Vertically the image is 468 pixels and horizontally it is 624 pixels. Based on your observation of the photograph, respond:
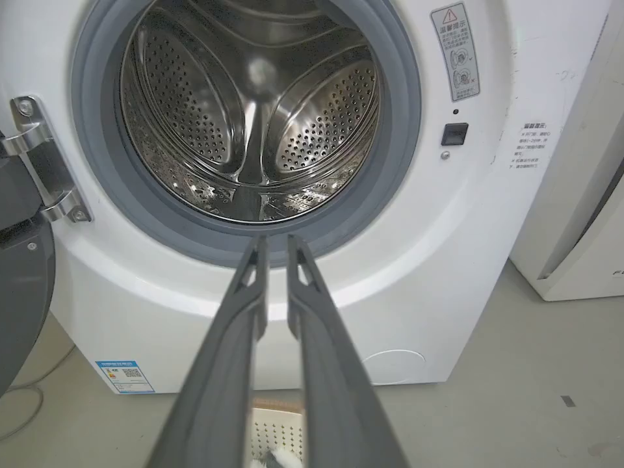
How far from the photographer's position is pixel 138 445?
52.7 centimetres

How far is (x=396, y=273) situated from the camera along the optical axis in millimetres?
418

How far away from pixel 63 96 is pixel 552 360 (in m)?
0.89

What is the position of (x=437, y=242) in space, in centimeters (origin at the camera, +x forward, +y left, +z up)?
(38.8, -14.6, -1.0)

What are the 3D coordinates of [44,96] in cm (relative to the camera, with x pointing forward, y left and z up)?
(26.9, 25.3, 13.0)

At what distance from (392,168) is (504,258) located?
0.19m

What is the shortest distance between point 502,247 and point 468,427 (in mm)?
355

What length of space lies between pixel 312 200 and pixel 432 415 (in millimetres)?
434

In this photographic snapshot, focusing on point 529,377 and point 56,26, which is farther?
point 529,377

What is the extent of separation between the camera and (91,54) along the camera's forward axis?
0.824 ft

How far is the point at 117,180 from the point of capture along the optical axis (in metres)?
0.33

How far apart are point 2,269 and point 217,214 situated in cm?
25.5

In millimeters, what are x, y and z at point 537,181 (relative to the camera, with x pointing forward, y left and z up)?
(346, -234, 55)

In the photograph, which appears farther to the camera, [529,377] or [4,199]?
[529,377]

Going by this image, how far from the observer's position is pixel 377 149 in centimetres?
35.8

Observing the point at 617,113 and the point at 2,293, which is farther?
the point at 617,113

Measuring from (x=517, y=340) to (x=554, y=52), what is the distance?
61.1 cm

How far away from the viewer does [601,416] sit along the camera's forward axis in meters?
0.57

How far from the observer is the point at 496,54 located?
27.6cm

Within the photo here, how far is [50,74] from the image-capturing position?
259mm

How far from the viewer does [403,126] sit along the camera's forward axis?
1.033 feet

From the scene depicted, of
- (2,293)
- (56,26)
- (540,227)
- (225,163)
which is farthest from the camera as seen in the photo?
(540,227)

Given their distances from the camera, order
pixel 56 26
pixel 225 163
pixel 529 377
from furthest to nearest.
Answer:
pixel 529 377
pixel 225 163
pixel 56 26
